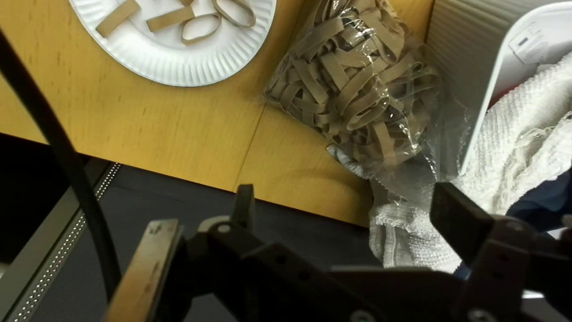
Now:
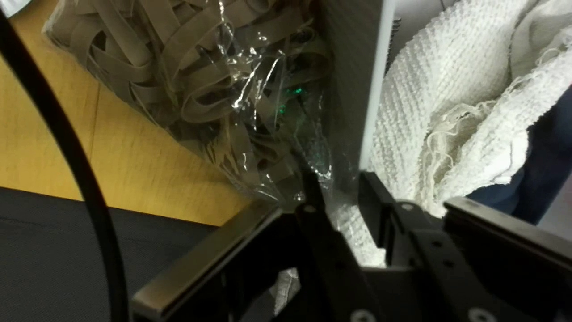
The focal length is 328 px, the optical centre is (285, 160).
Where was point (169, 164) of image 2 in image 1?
[294, 168]
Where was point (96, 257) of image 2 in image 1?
hidden
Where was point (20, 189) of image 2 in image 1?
[196, 183]
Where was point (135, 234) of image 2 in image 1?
[263, 218]
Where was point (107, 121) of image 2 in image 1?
[261, 138]
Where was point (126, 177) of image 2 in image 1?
[264, 176]
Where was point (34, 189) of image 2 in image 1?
[204, 183]
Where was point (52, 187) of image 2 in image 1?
[216, 182]
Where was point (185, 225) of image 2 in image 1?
[297, 213]
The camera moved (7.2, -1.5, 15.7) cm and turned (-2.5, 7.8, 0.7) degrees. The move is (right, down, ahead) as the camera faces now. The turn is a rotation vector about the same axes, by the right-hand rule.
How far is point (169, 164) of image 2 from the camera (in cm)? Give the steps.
In image 1: (294, 168)
Lens distortion: small
With the camera's turn undone = (294, 168) rotated by (2.5, -7.8, -0.7) degrees = (249, 154)
Disparity in x = 249 - 169 = 80 px
Pixels from centre = 249 - 285 = -36 px
Depth = (focal length × move right - pixels from centre × move ahead) / disparity = (328 × 7.2 - (-36) × 15.7) / 80 = (2361.6 - (-565.2)) / 80 = 2926.8 / 80 = 36.6 cm
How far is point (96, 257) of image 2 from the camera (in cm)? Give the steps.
In image 1: hidden, so can't triangulate
Depth ≈ 40.9 cm
